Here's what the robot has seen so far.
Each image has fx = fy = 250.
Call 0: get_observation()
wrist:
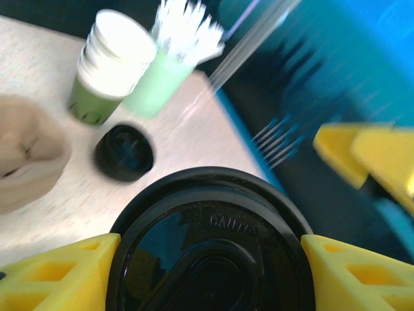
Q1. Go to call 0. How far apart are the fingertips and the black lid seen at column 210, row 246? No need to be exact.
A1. 1 centimetre

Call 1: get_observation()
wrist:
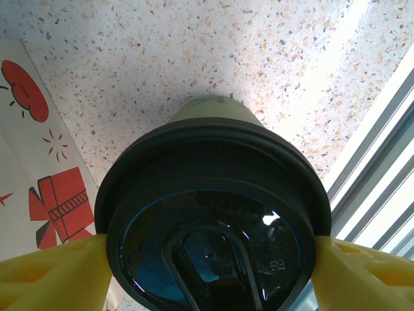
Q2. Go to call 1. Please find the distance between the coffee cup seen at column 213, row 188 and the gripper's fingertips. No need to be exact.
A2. 3 centimetres

